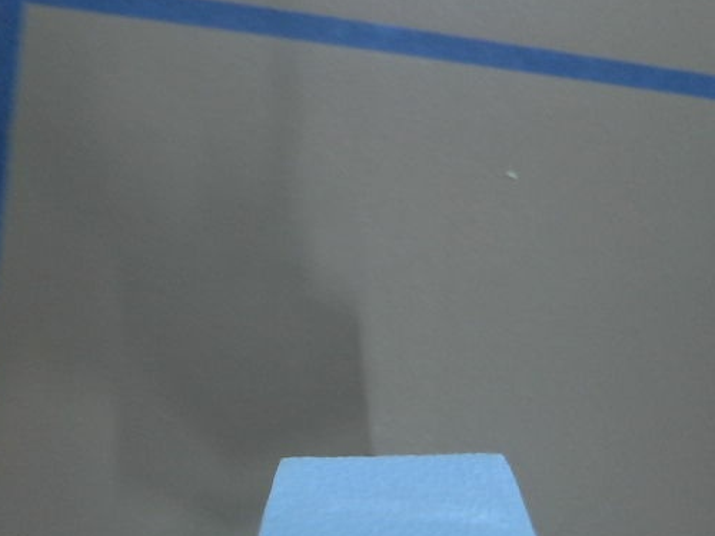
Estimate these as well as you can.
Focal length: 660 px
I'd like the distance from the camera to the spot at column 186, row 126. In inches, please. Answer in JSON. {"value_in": 8.9}
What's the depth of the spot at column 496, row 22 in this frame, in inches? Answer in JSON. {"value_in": 9.9}
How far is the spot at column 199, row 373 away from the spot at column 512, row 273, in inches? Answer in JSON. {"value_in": 4.8}
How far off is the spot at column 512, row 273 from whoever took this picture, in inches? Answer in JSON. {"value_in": 10.0}
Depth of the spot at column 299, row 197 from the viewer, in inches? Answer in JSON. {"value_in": 9.2}
